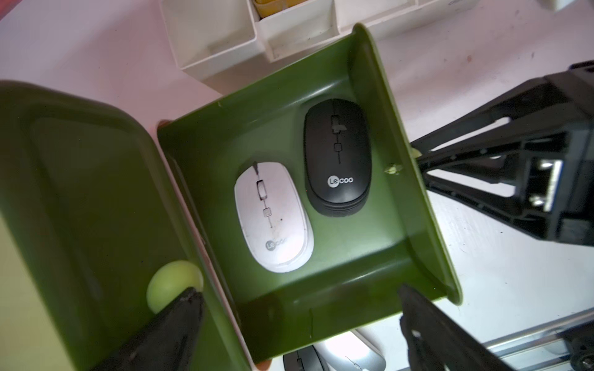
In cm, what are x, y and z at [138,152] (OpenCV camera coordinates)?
(-9.4, -1.7, 12.4)

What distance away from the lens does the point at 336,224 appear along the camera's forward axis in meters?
0.20

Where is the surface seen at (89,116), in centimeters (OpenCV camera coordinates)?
(-10.2, -3.1, 10.2)

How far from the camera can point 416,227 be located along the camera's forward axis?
6.55 inches

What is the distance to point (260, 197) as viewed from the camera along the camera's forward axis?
0.18 meters

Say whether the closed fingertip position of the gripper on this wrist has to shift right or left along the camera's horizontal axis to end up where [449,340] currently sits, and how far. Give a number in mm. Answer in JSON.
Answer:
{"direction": "right", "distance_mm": 48}

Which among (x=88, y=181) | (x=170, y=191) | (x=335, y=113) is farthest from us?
(x=335, y=113)

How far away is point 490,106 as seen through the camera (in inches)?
5.38

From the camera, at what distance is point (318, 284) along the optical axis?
0.21m

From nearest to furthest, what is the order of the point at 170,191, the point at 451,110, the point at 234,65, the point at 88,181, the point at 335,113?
the point at 88,181
the point at 170,191
the point at 335,113
the point at 234,65
the point at 451,110

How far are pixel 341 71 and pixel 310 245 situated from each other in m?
0.15

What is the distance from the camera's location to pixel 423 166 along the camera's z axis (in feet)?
0.47

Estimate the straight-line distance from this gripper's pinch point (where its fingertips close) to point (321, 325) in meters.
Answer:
0.12

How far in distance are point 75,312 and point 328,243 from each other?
174 millimetres

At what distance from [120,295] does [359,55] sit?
193 millimetres

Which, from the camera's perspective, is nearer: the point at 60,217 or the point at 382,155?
the point at 60,217

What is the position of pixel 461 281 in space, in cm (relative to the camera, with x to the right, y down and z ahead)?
(21.3, 12.0, 27.0)

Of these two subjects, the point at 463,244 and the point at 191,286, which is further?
the point at 463,244

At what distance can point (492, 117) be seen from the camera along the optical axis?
138mm

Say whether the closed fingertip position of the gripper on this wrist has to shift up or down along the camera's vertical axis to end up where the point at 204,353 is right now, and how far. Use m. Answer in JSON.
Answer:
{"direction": "down", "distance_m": 0.042}

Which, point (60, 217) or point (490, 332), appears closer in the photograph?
point (60, 217)

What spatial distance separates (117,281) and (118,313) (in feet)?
0.04

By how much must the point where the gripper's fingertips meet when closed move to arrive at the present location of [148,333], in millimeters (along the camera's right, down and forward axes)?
(-49, -5, -28)

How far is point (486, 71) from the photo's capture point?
24.3 cm

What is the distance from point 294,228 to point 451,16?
29.1cm

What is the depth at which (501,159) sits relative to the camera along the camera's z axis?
0.13 metres

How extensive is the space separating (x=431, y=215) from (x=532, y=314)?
28.1cm
